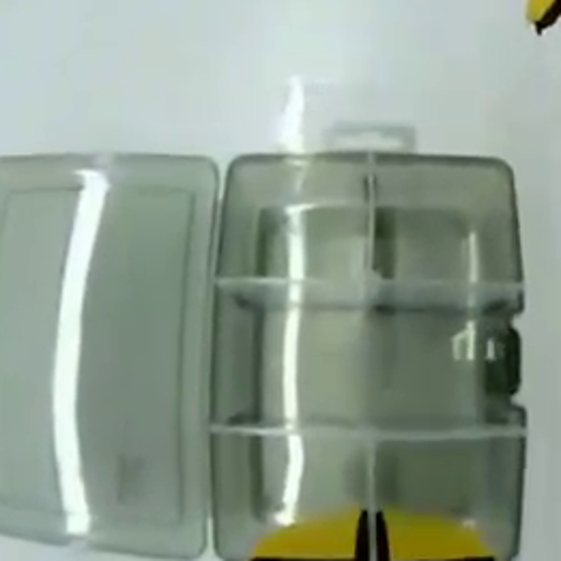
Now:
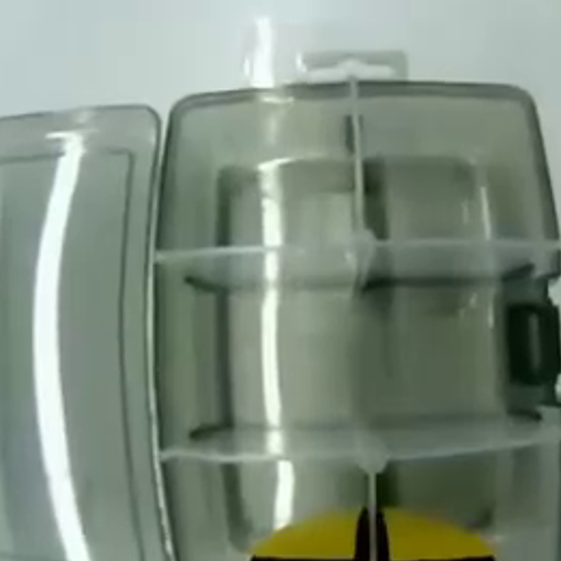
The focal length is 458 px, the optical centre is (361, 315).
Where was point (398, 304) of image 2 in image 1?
[397, 328]
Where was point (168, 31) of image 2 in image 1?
[215, 79]
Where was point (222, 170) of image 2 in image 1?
[262, 212]
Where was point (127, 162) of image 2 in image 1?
[189, 200]
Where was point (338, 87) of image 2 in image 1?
[358, 155]
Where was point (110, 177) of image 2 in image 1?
[174, 211]
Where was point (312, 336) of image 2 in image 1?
[328, 349]
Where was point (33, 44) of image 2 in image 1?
[90, 74]
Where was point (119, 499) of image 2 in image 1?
[166, 468]
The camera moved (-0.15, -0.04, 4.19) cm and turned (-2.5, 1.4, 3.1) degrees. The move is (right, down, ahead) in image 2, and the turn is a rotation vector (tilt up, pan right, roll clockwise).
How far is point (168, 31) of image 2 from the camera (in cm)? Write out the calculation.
Same point in image 1: (215, 79)
Lens distortion: too large to triangulate
Estimated depth ~ 18.1 cm
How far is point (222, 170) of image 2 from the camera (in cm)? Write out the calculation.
Same point in image 1: (262, 212)
Lens distortion: too large to triangulate
Estimated depth ~ 16.4 cm
